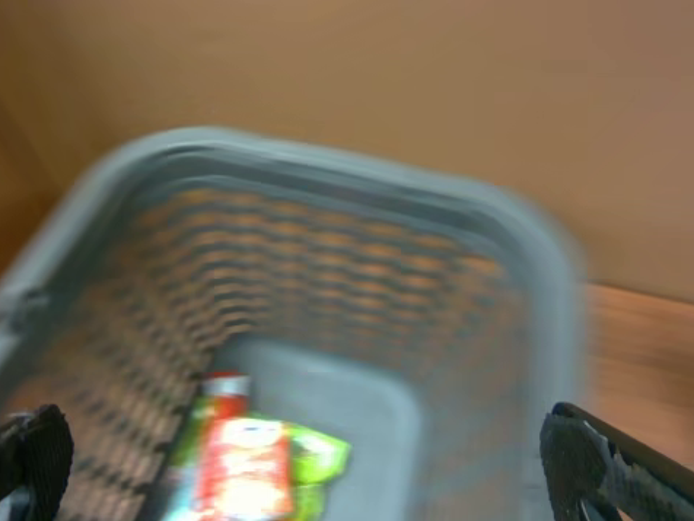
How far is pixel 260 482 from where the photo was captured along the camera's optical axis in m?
0.373

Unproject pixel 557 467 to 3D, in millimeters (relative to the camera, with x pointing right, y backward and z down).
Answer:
(40, -93, 40)

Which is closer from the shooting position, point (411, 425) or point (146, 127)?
point (411, 425)

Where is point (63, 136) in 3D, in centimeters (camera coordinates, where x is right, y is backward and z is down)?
(-35.1, -55.7, -15.4)

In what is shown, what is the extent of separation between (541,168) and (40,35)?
509 millimetres

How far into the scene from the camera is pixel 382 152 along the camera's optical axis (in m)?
0.494

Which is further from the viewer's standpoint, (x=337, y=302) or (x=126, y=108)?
(x=126, y=108)

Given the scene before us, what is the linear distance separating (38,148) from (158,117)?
0.560ft

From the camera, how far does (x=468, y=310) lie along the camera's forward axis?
30.7 cm

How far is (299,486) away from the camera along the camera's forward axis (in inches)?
15.37

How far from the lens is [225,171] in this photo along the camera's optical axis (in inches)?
10.69

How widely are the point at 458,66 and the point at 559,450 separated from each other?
1.203ft

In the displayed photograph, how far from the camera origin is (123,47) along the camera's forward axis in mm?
438

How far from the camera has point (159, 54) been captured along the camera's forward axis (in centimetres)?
43.8

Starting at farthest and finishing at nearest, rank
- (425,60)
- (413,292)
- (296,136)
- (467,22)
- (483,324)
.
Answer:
(296,136), (425,60), (467,22), (413,292), (483,324)

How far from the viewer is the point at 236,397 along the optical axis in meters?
0.422

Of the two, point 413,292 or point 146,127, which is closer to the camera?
point 413,292

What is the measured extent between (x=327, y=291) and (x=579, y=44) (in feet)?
0.866

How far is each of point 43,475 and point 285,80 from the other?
413mm

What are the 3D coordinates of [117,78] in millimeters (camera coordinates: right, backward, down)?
(-238, -471, -189)

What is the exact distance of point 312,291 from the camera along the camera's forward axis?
14.45 inches

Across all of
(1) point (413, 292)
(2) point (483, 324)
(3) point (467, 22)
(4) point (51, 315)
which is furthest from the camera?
(3) point (467, 22)

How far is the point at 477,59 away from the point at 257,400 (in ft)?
1.150
